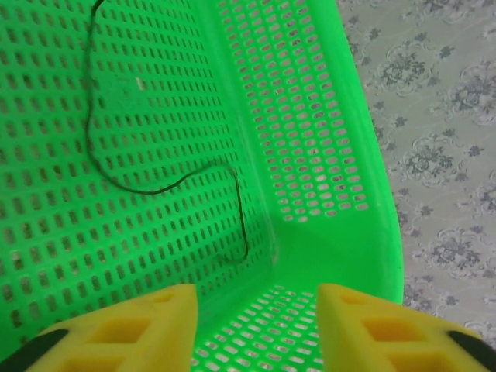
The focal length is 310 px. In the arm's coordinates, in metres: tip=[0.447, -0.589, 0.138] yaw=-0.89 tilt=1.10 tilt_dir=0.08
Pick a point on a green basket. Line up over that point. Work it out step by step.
Green basket: at (249, 84)
Where the gripper would land: (112, 302)
Offset right in the picture ≈ 0.064 m
Offset up in the picture ≈ 0.160 m
Picture right, in the arm's axes = (cos(yaw), sin(yaw)) = (cos(-0.89), sin(-0.89)) = (0.629, -0.777)
Picture up, in the arm's axes = (-sin(yaw), cos(yaw)) = (0.777, 0.629)
Move = offset right × picture right + offset up × picture up = 0.064 × (0.629, -0.777) + 0.160 × (0.777, 0.629) = (0.165, 0.051) m
Goal = tip + move = (0.447, -0.589) + (0.165, 0.051) = (0.612, -0.538) m
Distance to move = √(0.165² + 0.051²) = 0.173 m
Lined up to begin with (within 0.02 m)? 0.173 ≥ 0.02, so no
